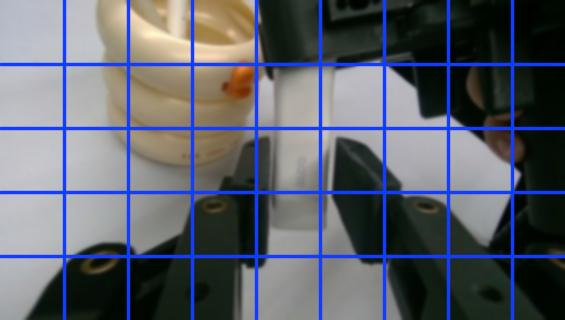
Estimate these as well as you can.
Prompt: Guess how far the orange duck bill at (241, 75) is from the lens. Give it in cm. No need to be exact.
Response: 16

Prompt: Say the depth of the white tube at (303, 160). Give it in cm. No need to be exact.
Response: 9

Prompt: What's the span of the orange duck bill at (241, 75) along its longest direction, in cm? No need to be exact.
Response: 2

